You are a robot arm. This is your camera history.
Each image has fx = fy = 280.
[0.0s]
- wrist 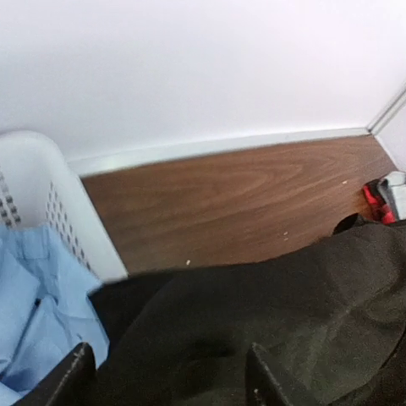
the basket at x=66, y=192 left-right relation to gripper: left
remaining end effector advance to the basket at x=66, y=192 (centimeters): 12.2
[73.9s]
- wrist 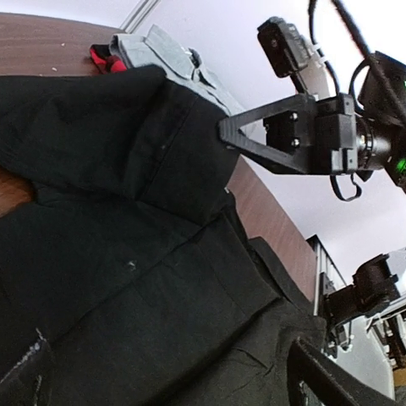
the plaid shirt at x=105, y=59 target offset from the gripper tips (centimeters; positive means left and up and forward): [10.1, 14.1, 39.3]
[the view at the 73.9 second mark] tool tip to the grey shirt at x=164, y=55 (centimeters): 44.9
